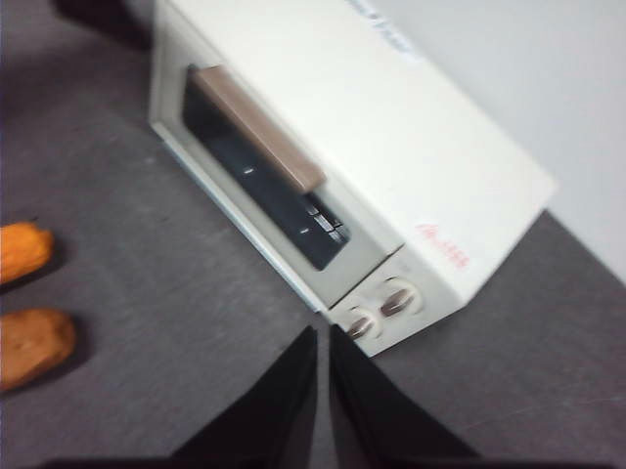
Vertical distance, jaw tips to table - 33.8 cm.
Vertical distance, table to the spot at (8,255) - 3.6 cm.
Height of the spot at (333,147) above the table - 20.3 cm.
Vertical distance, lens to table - 45.1 cm.
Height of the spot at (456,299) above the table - 19.9 cm.
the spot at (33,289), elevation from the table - 0.0 cm.
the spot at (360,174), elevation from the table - 20.3 cm.
